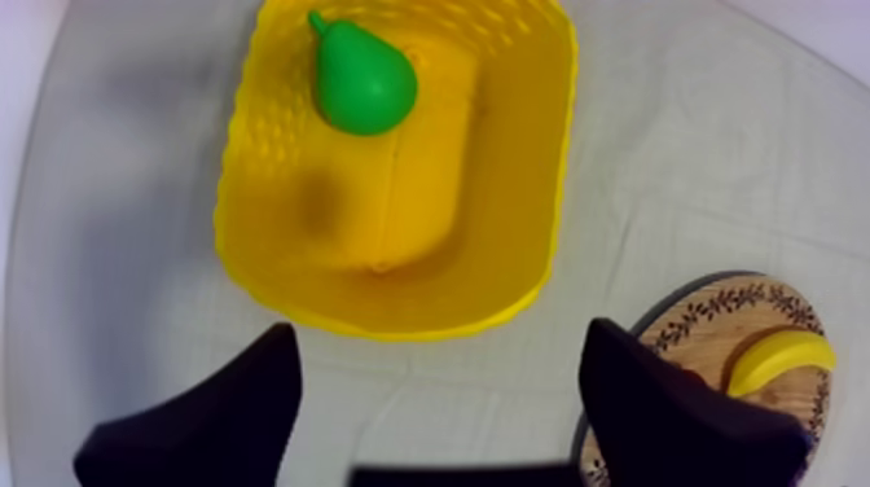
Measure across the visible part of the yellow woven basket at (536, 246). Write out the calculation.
Physical size ≈ 19.3 cm
Edge pixels: (223, 170), (565, 170)
Apparent size = 565 - 223 = 342 px
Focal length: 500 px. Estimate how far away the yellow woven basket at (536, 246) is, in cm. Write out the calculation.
Distance from the camera = focal length × physical size / apparent size = 500 × 19.3 / 342 = 28.2 cm
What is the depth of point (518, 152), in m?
0.327
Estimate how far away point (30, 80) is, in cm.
33.8
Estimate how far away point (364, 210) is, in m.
0.374
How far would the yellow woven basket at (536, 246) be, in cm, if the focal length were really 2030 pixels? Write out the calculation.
Distance from the camera = focal length × physical size / apparent size = 2030 × 19.3 / 342 = 114.6 cm
